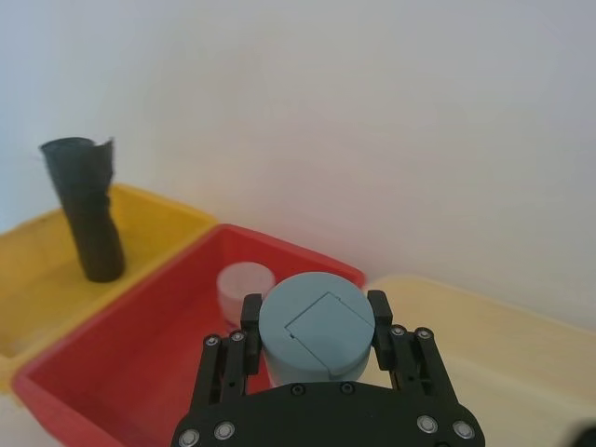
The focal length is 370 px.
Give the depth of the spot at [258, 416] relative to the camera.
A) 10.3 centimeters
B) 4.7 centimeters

A

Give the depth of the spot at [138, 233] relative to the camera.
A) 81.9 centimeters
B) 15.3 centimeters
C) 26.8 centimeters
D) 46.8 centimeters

D

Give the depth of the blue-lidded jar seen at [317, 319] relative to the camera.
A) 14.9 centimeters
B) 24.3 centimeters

A

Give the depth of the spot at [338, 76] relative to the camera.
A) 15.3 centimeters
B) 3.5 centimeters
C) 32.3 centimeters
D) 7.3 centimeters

C

